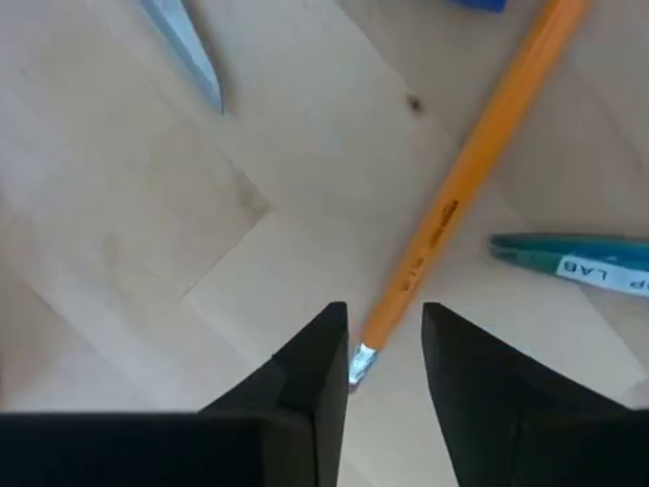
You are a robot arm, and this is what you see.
Q: I want to know how far the spot at (641, 133) is from the camera. A rough figure will do.
A: 9 centimeters
Q: Identify whichever of the spot at (500, 311) and the spot at (586, 65) lies farther from the camera.
A: the spot at (500, 311)
Q: Determine whether the spot at (111, 386) or the spot at (372, 413) is closer to the camera.
A: the spot at (372, 413)
Q: Of the spot at (546, 249) and the spot at (41, 180), which one is farther from the camera?
A: the spot at (41, 180)
